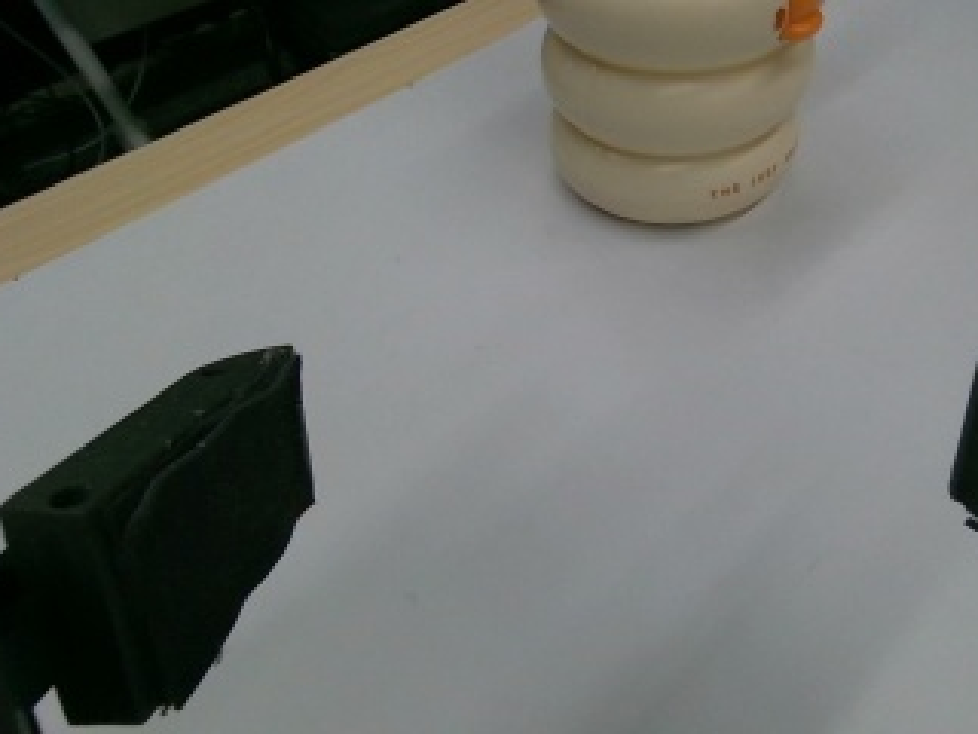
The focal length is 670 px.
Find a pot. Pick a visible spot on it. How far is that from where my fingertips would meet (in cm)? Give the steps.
Where the fingertips would meet: at (643, 379), depth ~ 11.2 cm
Pot: at (676, 126), depth ~ 22.7 cm
Ahead = object depth - fingertip depth = 22.7 - 11.2 = 11.5 cm
Right of the fingertips ~ 2.2 cm
Down from the fingertips ~ -8.5 cm
Distance = sqrt(ahead**2 + right**2 + down**2) = sqrt(11.5**2 + 2.2**2 + (-8.5)**2) = 14.5 cm
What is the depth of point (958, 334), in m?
0.229
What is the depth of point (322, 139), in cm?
32.3
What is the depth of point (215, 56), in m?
1.754
